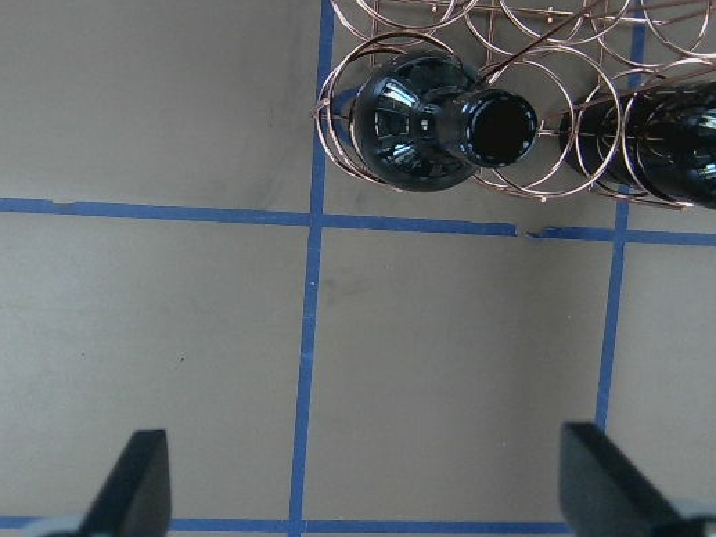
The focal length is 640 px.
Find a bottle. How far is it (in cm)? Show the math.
Pixel: (427, 122)
Edge pixels: (400, 188), (474, 71)
Apparent size = √((474 − 400)² + (188 − 71)²) = 138 px
True size ≈ 6.7 cm
Depth = focal length × true size / apparent size = 640 × 6.7 / 138 = 31.1 cm
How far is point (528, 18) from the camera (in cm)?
47.6
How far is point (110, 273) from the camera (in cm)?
46.8
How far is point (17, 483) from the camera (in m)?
0.476
